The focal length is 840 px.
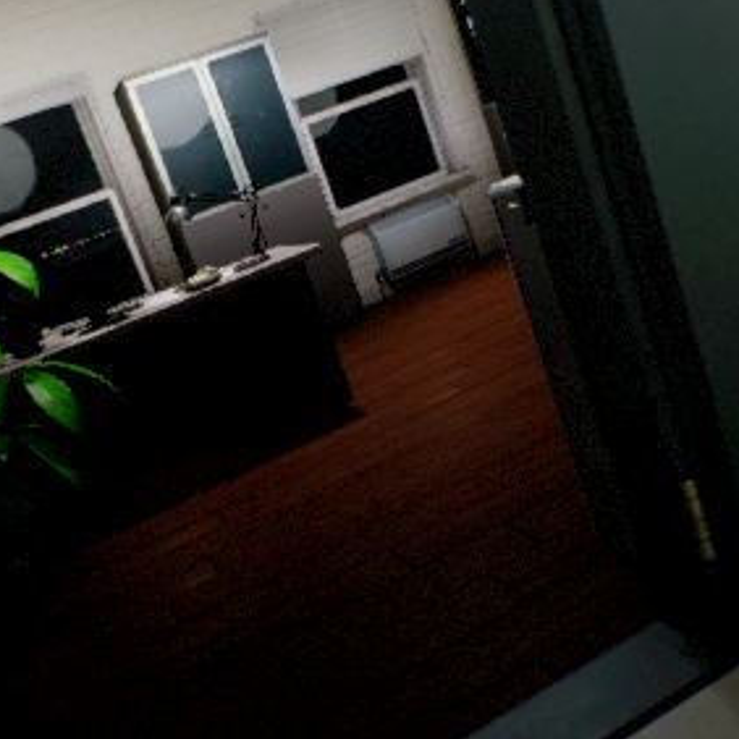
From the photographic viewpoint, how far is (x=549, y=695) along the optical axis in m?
1.93

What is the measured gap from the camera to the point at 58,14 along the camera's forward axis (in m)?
5.67

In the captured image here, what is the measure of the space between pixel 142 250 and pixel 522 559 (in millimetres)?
4493

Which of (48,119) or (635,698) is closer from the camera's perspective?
(635,698)

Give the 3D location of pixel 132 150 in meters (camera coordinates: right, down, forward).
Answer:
(-1.78, -1.64, 5.99)

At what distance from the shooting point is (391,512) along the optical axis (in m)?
3.11

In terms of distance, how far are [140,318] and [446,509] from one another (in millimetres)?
1750

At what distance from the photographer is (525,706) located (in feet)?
6.30

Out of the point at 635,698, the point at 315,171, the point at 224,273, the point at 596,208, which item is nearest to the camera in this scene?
the point at 596,208

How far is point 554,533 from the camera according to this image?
2622 mm

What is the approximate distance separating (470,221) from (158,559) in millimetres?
4645

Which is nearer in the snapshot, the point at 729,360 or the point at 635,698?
the point at 729,360

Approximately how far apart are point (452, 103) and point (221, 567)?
503cm

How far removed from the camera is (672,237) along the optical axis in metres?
1.58

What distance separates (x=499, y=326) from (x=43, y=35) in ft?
12.4

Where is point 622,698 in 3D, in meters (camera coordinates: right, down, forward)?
(0.51, 0.68, 1.86)

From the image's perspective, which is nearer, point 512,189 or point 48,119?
point 512,189

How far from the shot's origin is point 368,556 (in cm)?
285

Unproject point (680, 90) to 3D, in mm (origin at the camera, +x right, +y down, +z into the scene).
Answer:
(545, -503, 1539)

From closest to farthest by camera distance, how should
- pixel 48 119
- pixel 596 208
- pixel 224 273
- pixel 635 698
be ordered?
pixel 596 208 → pixel 635 698 → pixel 224 273 → pixel 48 119

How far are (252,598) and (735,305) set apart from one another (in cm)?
182

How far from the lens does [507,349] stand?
4.51 metres

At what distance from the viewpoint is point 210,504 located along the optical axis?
12.4 feet
